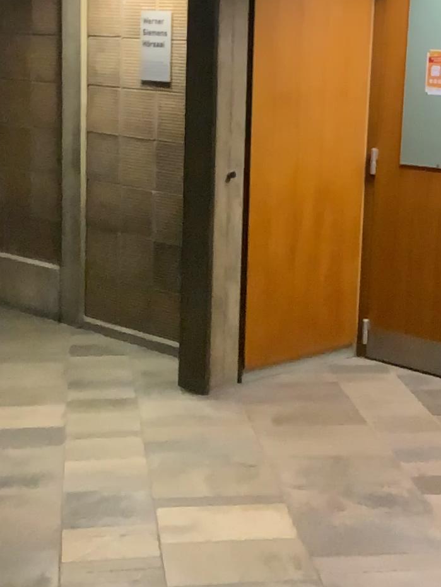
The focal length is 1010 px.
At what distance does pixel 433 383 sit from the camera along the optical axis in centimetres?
484

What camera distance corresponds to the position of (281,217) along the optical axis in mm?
4734

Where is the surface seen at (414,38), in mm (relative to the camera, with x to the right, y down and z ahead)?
(923, -1215, 4699)

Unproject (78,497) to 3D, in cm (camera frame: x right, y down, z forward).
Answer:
(-48, 68, 353)

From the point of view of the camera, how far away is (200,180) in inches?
173

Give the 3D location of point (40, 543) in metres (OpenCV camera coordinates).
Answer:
(-0.55, 0.76, 3.20)

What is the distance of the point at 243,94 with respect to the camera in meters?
4.41

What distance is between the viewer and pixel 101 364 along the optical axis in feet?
16.2

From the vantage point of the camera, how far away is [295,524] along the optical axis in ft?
11.1

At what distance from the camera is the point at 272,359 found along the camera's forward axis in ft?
16.1

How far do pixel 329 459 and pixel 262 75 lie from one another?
5.63 feet

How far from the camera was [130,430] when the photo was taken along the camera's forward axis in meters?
4.14

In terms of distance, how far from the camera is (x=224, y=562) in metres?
3.13
